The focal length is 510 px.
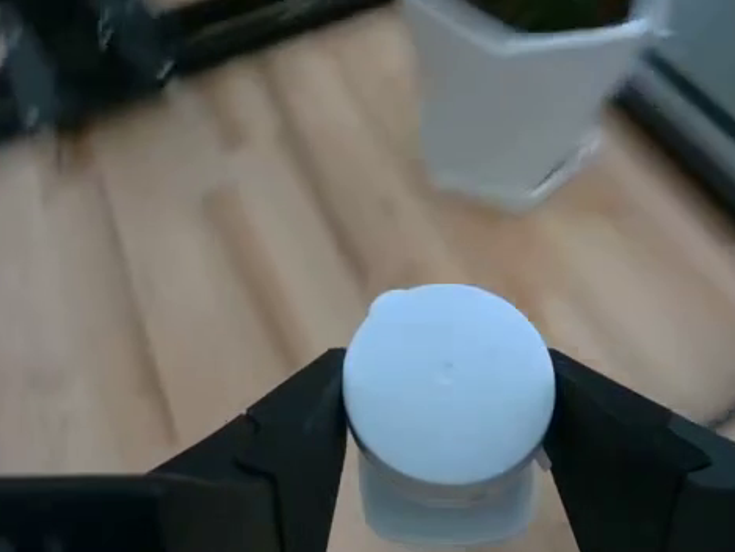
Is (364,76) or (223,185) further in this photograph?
(364,76)

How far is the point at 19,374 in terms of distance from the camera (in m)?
0.337

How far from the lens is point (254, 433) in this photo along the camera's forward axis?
0.224ft

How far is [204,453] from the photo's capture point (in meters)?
0.063

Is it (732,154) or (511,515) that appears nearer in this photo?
(511,515)

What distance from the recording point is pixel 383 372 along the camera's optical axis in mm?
93

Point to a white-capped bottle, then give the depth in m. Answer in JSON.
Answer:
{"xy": [447, 389], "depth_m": 0.090}

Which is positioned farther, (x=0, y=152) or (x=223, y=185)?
(x=0, y=152)

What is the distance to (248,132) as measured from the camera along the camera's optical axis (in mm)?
425

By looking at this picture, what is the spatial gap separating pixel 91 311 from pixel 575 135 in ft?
1.115

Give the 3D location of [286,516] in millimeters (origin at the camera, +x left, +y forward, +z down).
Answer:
(10, 64, 30)

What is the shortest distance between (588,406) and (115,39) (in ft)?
1.582

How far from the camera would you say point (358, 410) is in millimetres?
90

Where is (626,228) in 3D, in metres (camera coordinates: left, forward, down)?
(-0.184, 0.347, -0.034)

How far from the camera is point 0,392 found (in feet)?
1.088

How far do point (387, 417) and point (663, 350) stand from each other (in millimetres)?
281

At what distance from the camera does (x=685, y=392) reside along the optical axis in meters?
0.289

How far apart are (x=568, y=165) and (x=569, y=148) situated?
30 millimetres
